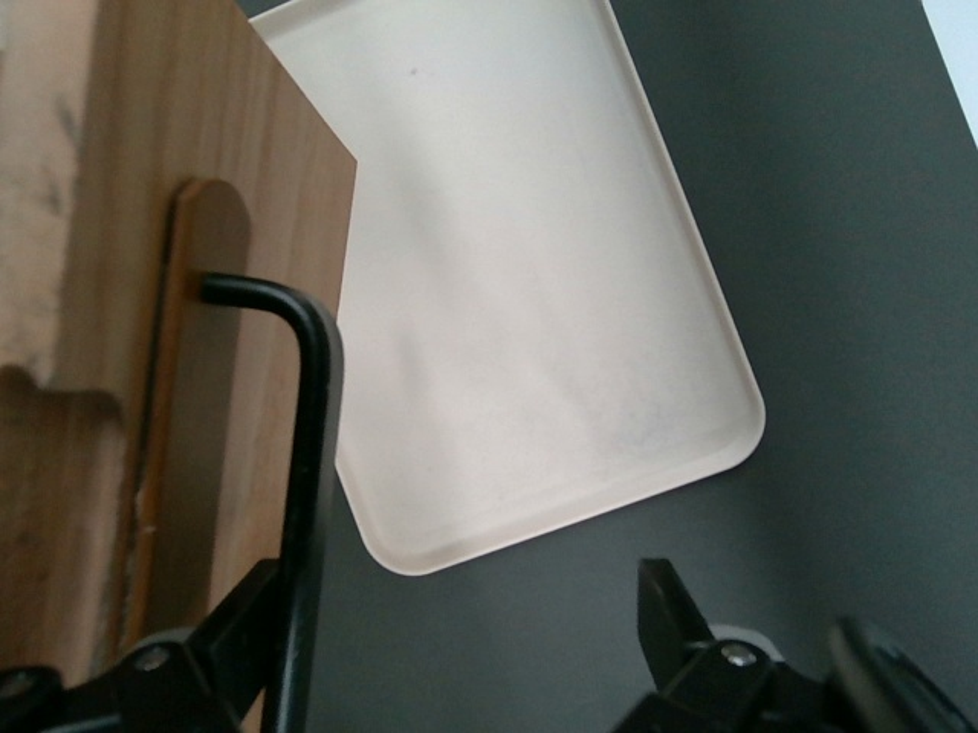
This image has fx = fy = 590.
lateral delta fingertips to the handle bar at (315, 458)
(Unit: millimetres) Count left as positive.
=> +30
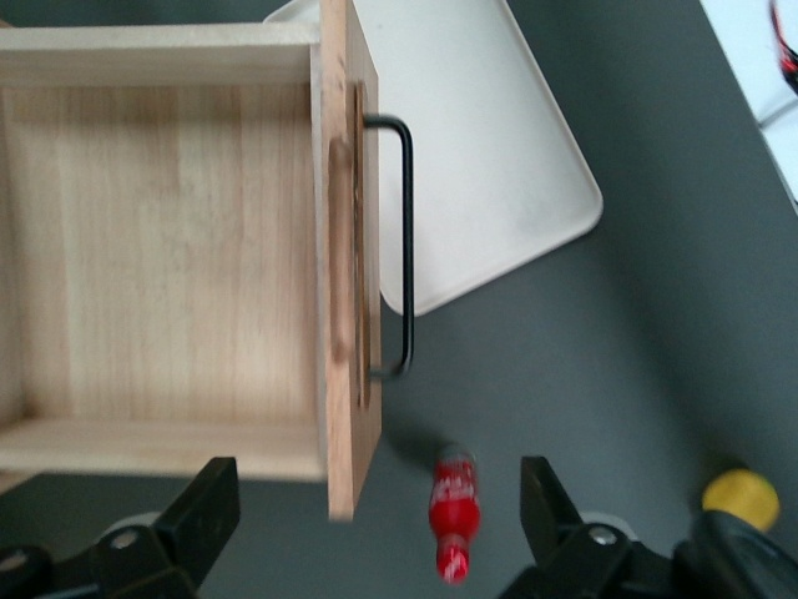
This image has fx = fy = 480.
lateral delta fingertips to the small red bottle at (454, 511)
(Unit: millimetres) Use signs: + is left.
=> -56
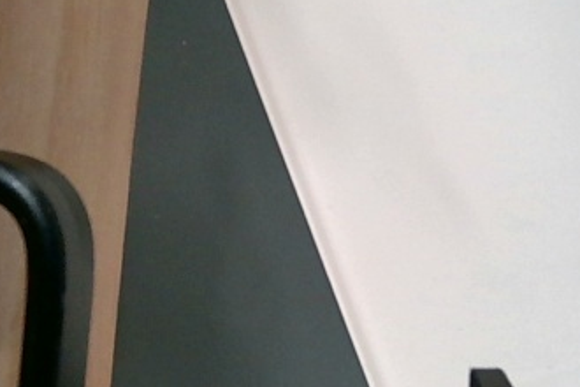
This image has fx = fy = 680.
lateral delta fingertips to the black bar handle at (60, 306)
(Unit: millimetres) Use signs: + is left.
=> +30
